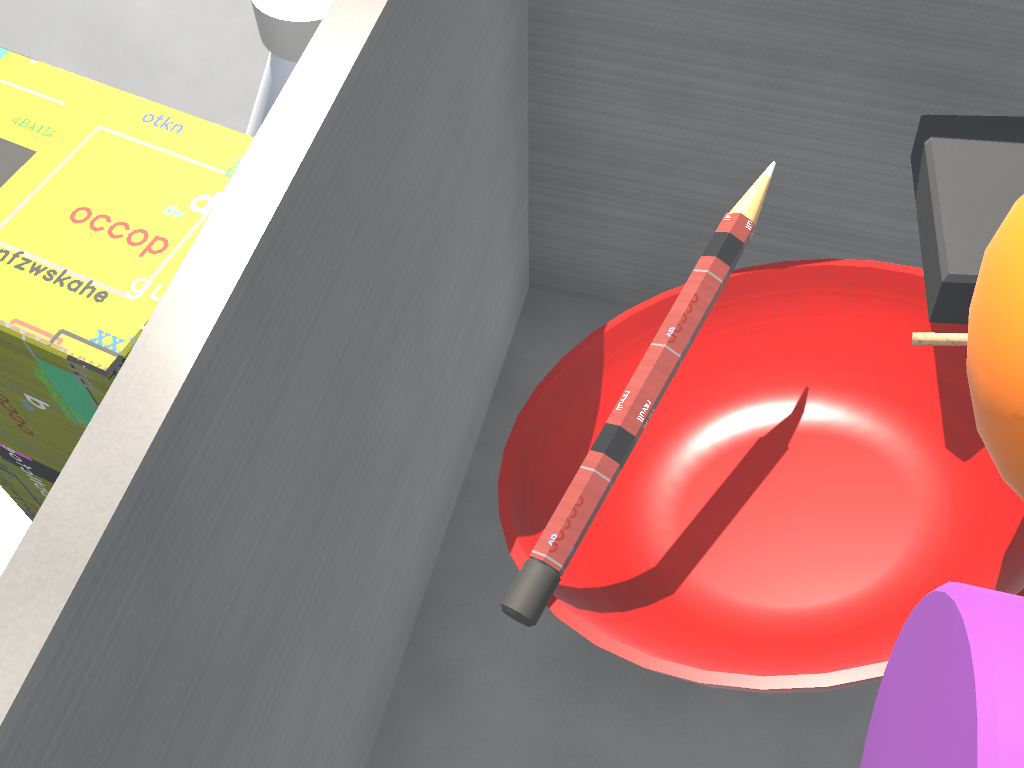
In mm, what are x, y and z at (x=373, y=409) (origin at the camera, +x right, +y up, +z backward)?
(-34, -6, -260)

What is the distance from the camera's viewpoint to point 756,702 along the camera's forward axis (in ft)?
1.140

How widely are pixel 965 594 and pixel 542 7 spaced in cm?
23.0

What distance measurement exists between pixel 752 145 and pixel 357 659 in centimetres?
20.5

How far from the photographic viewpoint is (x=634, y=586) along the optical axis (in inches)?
10.69

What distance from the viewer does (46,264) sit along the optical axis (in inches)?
9.15

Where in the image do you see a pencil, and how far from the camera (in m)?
[633, 411], 0.254 m

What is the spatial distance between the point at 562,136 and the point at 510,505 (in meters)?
0.155

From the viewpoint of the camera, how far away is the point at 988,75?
12.02 inches

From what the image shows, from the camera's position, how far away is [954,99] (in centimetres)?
31.5

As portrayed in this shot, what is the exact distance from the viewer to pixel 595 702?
1.143 ft

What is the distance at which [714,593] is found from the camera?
0.268m

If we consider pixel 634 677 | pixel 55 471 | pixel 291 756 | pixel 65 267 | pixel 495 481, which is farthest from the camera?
pixel 495 481

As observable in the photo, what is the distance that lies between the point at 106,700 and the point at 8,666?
0.080 feet

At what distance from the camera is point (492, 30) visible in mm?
293

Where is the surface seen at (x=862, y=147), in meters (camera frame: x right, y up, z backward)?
(0.112, 0.075, -0.338)

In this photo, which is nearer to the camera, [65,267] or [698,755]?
[65,267]

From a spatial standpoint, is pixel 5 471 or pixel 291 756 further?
pixel 5 471
